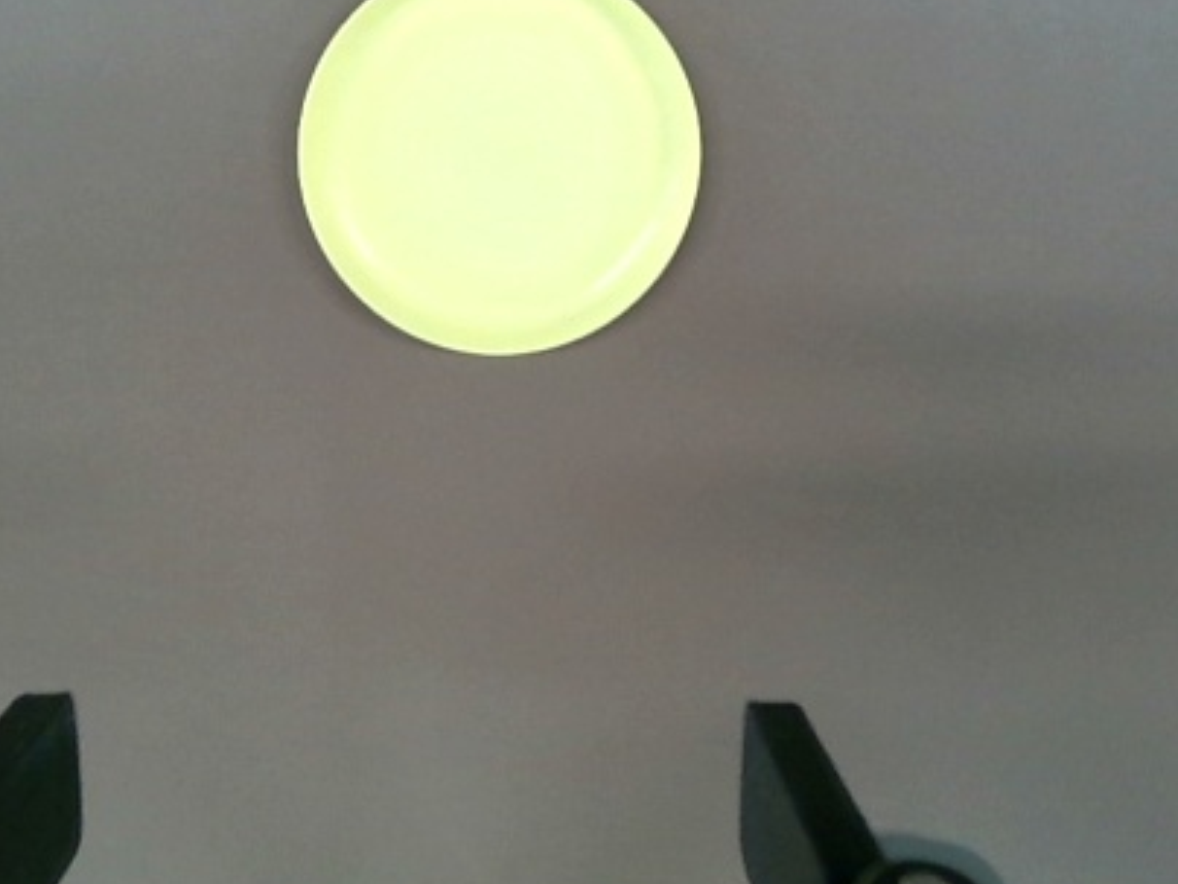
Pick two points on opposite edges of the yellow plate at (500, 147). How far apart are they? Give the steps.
Actual span ~ 18.5 cm
Edges: (298, 153), (698, 153)
Span in the image = 698 - 298 = 400 px
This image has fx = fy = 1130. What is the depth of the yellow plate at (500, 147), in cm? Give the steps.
Distance = focal length * actual span / span in the image = 1130 * 18.5 / 400 = 52.3 cm
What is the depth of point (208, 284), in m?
0.552
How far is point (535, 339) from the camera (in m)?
0.545
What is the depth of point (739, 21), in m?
0.523
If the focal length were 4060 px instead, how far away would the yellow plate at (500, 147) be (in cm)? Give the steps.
Distance = focal length * actual span / span in the image = 4060 * 18.5 / 400 = 187.8 cm
